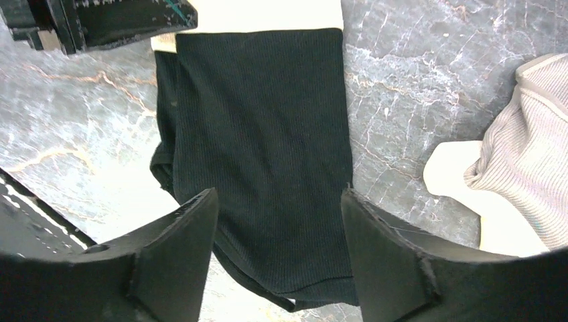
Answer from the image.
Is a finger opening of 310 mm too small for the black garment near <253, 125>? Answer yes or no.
No
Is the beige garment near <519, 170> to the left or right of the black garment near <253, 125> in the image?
Right
